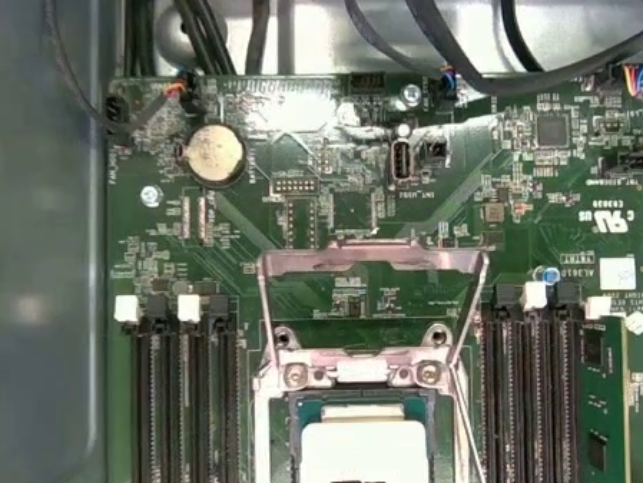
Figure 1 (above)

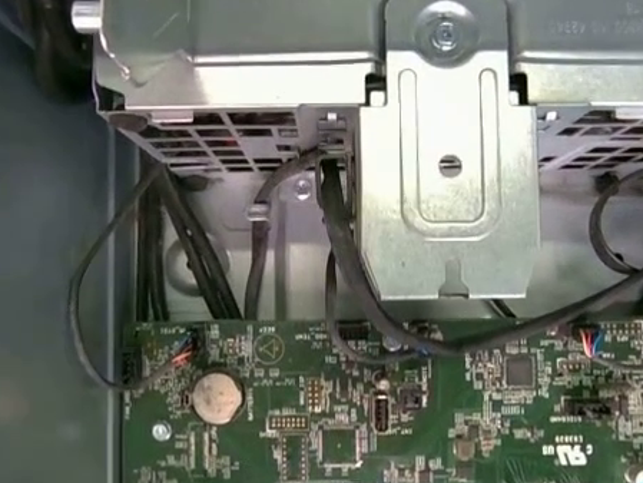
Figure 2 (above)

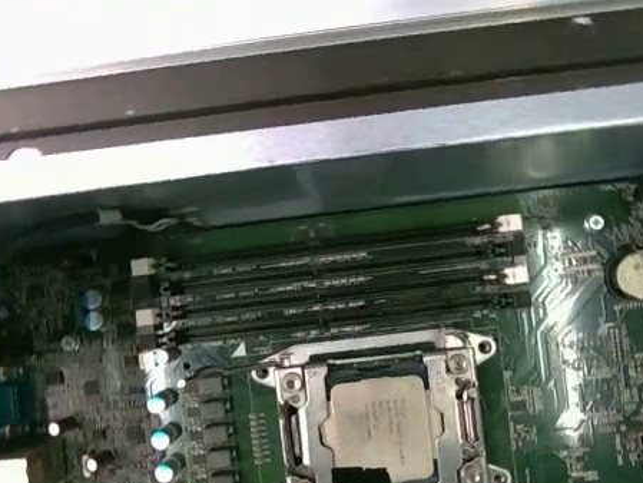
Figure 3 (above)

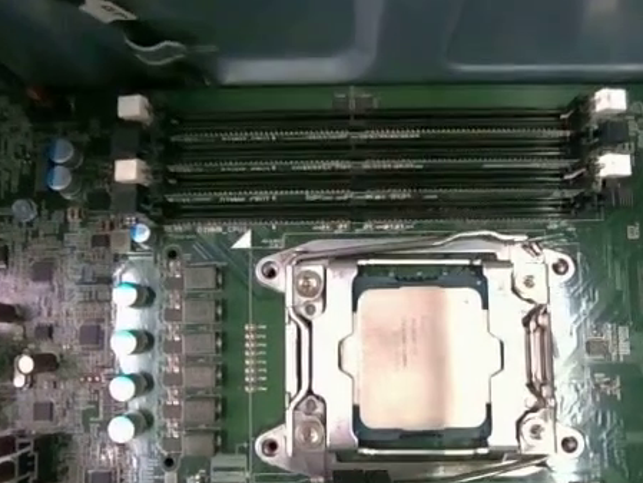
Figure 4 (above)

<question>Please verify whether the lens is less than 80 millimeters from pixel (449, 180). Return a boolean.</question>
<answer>False</answer>
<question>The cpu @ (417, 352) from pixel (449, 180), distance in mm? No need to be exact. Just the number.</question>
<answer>56</answer>
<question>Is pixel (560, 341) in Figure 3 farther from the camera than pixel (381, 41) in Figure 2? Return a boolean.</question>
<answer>True</answer>
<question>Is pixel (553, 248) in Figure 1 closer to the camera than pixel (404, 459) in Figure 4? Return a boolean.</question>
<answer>False</answer>
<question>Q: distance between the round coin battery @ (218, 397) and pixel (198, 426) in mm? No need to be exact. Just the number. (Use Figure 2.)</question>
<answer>17</answer>
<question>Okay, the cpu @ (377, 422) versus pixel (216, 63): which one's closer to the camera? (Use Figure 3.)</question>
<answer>pixel (216, 63)</answer>
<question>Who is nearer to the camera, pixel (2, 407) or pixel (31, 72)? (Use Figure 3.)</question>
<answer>pixel (2, 407)</answer>
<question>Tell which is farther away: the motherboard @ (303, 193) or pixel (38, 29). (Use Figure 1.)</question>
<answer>motherboard @ (303, 193)</answer>
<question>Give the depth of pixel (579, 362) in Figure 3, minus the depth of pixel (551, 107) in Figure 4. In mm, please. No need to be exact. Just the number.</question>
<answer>45</answer>
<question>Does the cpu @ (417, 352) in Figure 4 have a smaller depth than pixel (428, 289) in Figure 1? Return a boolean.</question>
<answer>True</answer>
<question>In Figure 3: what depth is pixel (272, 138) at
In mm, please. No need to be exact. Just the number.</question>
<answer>94</answer>
